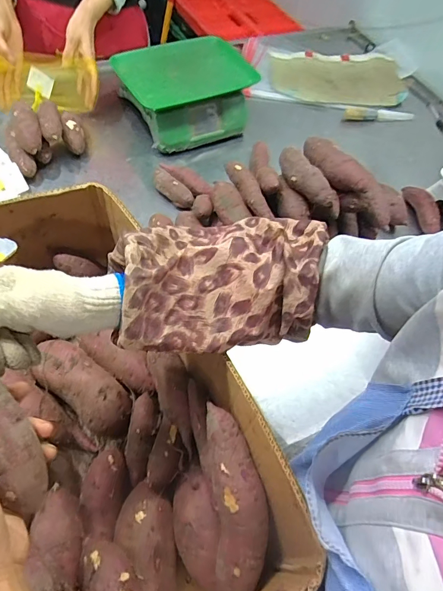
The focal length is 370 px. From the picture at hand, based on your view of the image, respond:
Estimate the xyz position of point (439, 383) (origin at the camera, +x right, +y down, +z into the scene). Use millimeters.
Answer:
(147, 60, 250)

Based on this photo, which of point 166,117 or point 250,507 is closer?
point 250,507

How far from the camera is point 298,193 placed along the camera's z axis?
2.252ft

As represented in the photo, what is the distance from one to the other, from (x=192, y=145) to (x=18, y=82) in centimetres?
39.8

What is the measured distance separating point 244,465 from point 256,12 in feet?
5.861

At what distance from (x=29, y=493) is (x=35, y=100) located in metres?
0.883

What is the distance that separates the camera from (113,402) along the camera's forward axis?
1.567ft

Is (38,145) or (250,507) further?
(38,145)

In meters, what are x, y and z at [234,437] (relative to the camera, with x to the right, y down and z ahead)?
(0.013, 0.145, 0.367)

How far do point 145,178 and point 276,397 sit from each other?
56.6 cm

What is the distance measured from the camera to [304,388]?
591 mm

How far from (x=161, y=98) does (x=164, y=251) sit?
0.637 metres

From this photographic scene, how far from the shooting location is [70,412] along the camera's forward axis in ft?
1.718

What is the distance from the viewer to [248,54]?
114.0 centimetres

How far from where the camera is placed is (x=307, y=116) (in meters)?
1.024

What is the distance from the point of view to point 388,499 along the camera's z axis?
0.792 ft

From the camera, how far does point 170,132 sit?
0.853m

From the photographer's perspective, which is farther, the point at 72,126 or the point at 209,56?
the point at 209,56

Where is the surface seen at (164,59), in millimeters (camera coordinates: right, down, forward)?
(-136, -554, 899)

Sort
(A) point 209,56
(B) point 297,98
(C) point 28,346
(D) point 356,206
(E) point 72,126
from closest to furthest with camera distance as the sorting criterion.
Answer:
(C) point 28,346
(D) point 356,206
(E) point 72,126
(A) point 209,56
(B) point 297,98

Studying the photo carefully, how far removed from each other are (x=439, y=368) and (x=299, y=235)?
0.604ft

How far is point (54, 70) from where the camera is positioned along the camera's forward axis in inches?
33.01

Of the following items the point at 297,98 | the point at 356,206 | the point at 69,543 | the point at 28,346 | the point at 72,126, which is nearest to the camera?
the point at 28,346
